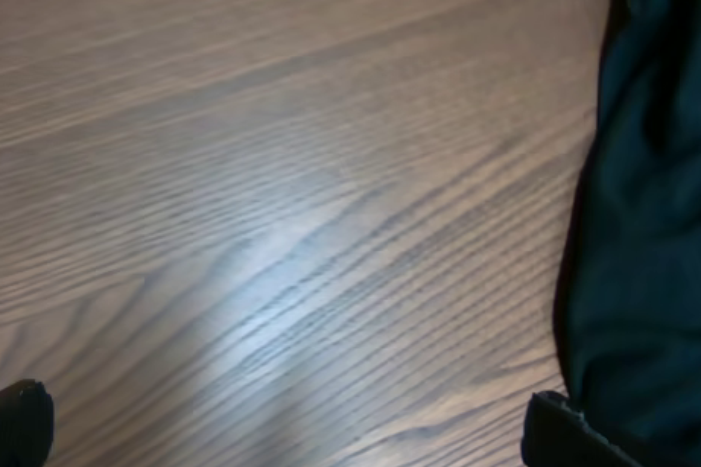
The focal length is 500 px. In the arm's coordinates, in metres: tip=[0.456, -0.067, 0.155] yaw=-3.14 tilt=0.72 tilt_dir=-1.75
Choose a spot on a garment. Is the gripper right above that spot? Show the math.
Garment: pixel (666, 285)
Going straight down, the gripper lands at: (238, 377)
Offset right in the image ≈ 0.251 m
Offset up in the image ≈ 0.055 m
Image right, in the arm's axes = (cos(yaw), sin(yaw)) = (cos(-3.14), sin(-3.14)) = (-1.000, -0.002)
Image up, in the arm's axes = (-sin(yaw), cos(yaw)) = (0.002, -1.000)
Move = offset right × image right + offset up × image up = 0.251 × (-1.000, -0.002) + 0.055 × (0.002, -1.000) = (-0.251, -0.056) m
New position = tip + move = (0.456, -0.067) + (-0.251, -0.056) = (0.205, -0.123) m
Length of the move = √((-0.251)² + (-0.056)²) = 0.257 m
Lined up (within 0.02 m)? 0.257 ≥ 0.02, so no
